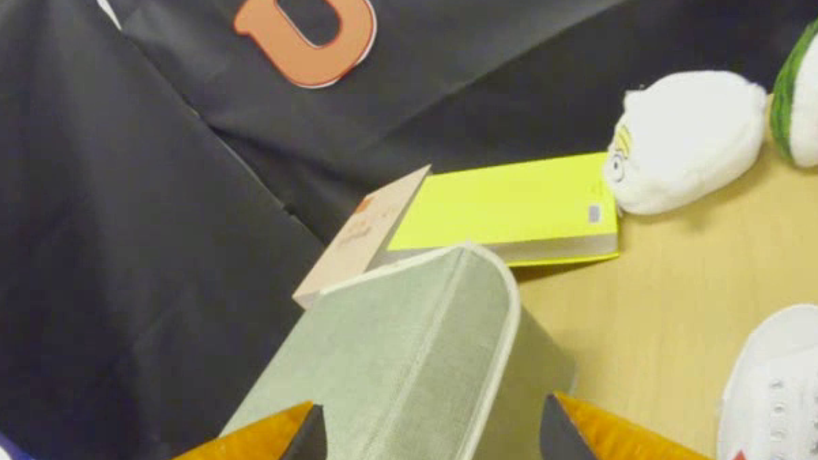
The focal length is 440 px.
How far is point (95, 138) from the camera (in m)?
0.746
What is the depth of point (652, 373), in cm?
28.9
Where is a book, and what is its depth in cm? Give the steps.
Position in the image: (527, 208)
Edge pixels: (393, 232), (614, 204)
Span in pixels = sqrt((614 - 393)^2 + (232 - 204)^2) = 223 px
Physical span ≈ 26.1 cm
Depth = focal length * physical span / span in pixels = 440 * 26.1 / 223 = 51.5 cm
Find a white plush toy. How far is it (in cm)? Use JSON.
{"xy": [690, 129], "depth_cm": 34.8}
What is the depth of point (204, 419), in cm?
81.5
